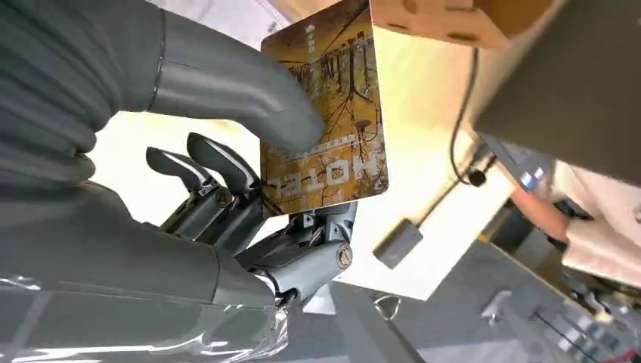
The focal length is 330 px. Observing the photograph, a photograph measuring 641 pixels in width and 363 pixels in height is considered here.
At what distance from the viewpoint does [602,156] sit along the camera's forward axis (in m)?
0.278

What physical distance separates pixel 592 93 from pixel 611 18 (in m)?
0.092

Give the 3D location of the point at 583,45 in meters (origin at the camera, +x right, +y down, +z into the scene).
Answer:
(0.278, -0.147, 0.343)

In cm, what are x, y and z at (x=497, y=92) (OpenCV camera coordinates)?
(22.6, -11.7, 41.7)

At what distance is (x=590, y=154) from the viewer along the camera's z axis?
28.6 cm

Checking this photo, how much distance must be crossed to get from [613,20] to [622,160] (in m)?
0.169

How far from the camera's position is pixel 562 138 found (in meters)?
0.313

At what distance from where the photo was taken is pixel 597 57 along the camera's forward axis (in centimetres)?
32.5

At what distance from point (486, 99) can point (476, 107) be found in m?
0.016

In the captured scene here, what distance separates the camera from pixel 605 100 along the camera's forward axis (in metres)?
0.299

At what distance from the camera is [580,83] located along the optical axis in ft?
1.070

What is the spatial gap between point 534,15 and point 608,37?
0.758ft

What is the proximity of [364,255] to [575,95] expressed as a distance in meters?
0.306

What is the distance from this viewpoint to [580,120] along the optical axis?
1.012ft

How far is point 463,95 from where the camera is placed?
0.401m

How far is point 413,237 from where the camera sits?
47.1 cm

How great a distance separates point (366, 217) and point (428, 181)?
0.104 m

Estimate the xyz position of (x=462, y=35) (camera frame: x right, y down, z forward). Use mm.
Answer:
(92, -96, 210)
